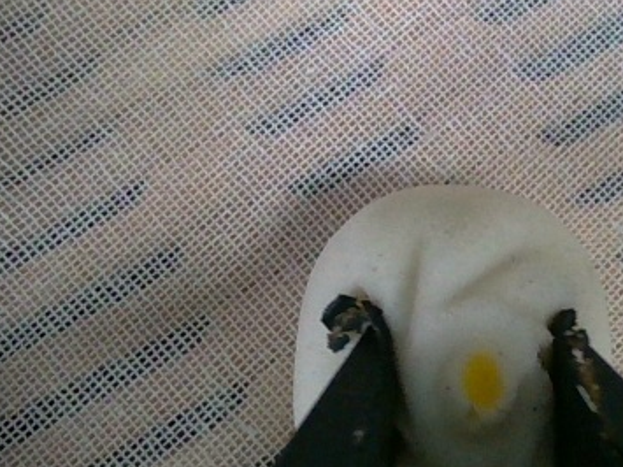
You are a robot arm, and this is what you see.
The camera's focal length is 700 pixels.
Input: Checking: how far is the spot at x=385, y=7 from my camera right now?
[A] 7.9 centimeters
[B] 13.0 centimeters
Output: B
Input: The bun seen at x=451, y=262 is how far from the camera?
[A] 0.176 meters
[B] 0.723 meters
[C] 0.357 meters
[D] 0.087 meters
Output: D
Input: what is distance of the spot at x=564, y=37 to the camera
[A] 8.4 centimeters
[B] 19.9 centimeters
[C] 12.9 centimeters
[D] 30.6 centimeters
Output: C
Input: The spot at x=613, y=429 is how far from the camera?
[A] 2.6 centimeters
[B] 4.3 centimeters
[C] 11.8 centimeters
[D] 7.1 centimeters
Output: D
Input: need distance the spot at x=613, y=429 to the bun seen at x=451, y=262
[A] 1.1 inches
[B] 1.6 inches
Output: A
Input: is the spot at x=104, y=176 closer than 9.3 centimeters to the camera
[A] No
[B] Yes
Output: A
